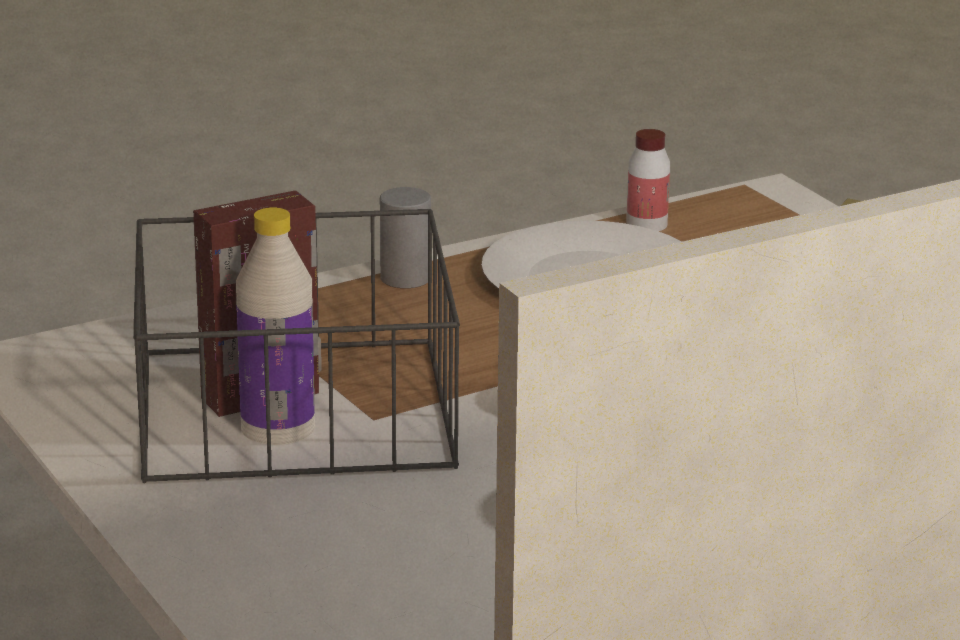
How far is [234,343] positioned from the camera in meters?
2.181

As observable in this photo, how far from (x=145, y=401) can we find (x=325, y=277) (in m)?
0.350

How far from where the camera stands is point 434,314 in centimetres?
227.1

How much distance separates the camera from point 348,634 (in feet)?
6.205

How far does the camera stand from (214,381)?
86.38 inches

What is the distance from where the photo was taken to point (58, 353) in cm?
231.5

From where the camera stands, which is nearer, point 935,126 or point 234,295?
point 234,295

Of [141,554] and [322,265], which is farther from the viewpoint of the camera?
[322,265]

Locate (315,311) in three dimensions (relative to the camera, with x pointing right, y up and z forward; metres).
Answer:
(-0.145, 0.007, 2.210)

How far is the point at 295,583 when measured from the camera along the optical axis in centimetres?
195.6

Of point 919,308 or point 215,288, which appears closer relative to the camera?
point 919,308

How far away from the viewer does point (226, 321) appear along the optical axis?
2.168 meters

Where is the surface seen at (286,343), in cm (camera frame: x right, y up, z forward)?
(-16.4, -2.0, 211.9)

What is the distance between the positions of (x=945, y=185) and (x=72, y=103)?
3463 millimetres

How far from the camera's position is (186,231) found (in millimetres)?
4164

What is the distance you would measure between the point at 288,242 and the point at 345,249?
6.556 ft

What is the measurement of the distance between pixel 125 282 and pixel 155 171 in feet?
1.526

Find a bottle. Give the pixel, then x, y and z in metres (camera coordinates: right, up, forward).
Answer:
[291, 356], at (-0.160, -0.031, 2.127)
